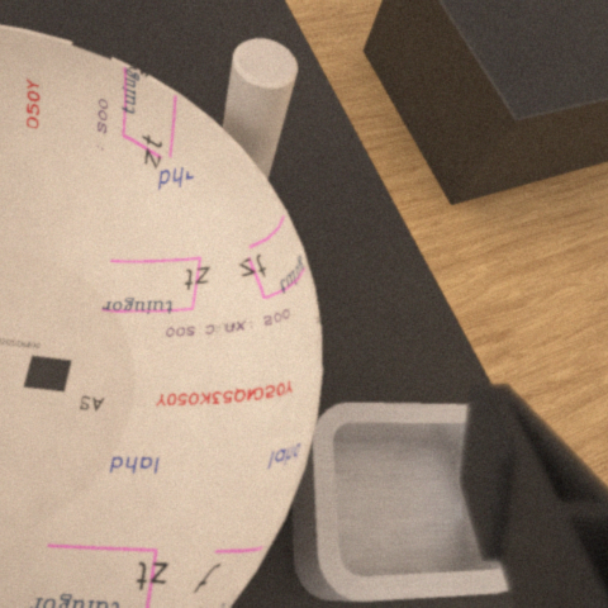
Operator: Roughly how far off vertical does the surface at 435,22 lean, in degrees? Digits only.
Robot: 0
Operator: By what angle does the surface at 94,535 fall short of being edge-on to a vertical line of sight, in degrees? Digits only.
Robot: 65
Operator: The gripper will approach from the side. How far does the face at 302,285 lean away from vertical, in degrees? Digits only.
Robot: 7
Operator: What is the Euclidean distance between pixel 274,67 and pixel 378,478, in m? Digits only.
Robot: 0.16
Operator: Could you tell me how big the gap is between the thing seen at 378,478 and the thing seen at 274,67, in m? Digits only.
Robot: 0.11
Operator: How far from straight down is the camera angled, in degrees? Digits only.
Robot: 28
